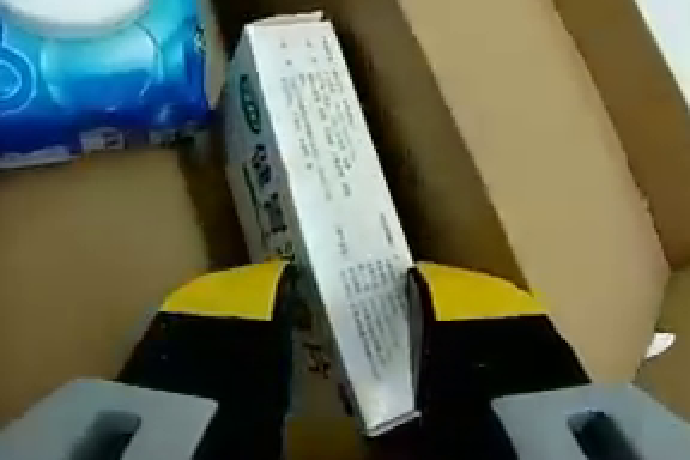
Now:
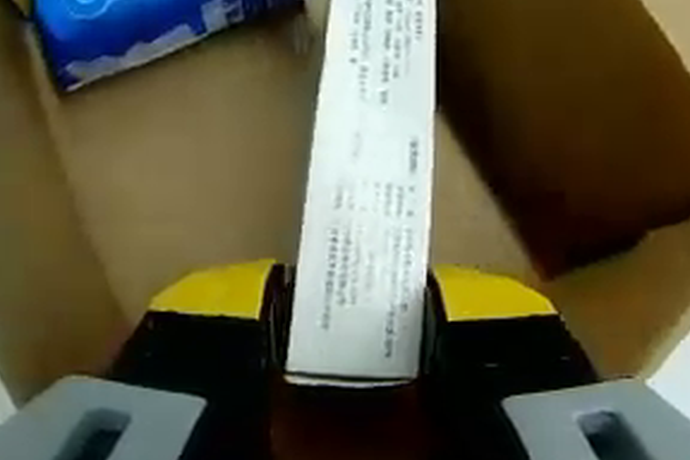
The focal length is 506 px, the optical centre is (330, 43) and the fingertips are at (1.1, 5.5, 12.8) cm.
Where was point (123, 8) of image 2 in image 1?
out of view
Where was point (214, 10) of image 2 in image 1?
[93, 139]
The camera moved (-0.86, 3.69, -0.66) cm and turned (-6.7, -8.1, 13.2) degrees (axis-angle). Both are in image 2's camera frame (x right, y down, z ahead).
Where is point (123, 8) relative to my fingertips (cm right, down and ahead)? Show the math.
In image 1: out of view, so can't triangulate
Depth ~ 13.9 cm
Right of the camera ~ -6.0 cm
Down from the camera ~ -1.0 cm
Offset = (right, down, depth) - fingertips = (-6.0, -1.0, 13.9) - (1.1, 5.5, 12.8) = (-7.1, -6.5, 1.1) cm
Between the fingers? no
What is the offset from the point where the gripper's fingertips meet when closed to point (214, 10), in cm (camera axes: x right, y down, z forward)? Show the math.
In image 1: (93, 139)
Lens distortion: too large to triangulate
Depth ~ 16.4 cm
Right of the camera = (x - centre x) * depth / focal length = (214 - 330) * 16.4 / 506 = -3.8 cm
Down from the camera = (y - centre y) * depth / focal length = (10 - 43) * 16.4 / 506 = -1.1 cm
Offset = (right, down, depth) - fingertips = (-3.8, -1.1, 16.4) - (1.1, 5.5, 12.8) = (-4.9, -6.6, 3.6) cm
Between the fingers? no
